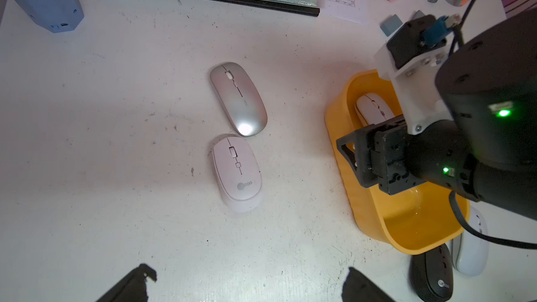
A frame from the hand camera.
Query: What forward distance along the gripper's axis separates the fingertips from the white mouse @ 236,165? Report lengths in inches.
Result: 7.2 in
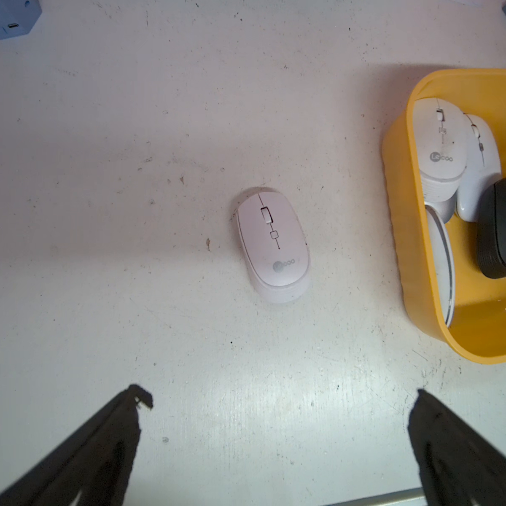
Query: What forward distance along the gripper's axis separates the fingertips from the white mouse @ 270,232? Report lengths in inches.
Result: 6.7 in
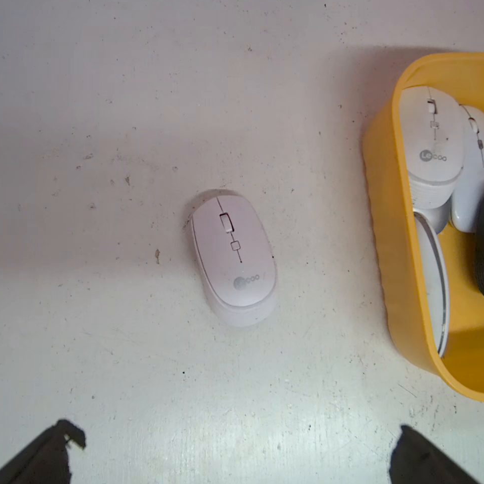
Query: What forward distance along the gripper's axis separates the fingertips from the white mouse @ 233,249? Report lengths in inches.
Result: 6.7 in
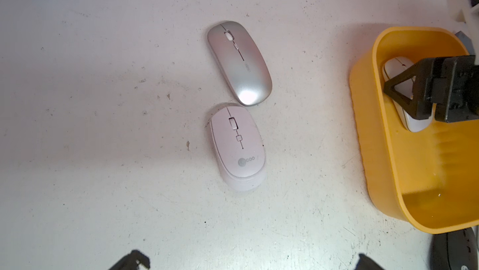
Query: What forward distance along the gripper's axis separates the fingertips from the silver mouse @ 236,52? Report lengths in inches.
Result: 9.8 in
